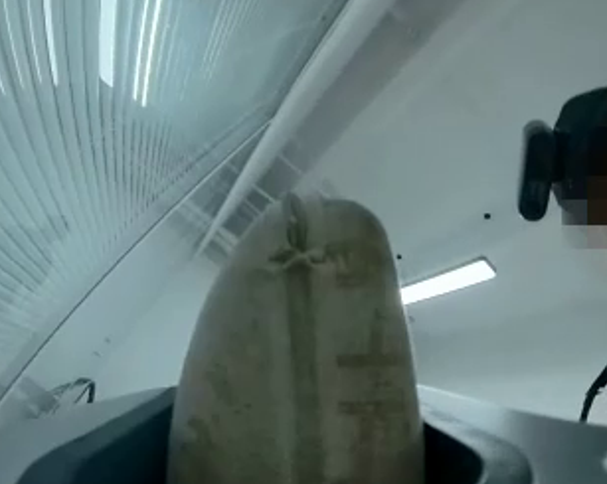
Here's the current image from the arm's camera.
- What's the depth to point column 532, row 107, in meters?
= 1.72
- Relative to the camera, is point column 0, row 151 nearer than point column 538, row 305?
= Yes
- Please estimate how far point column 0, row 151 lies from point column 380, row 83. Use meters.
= 2.40
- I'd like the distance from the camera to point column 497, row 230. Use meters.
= 2.54
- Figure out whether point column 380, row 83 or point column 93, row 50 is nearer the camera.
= point column 93, row 50
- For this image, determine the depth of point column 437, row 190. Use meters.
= 2.57
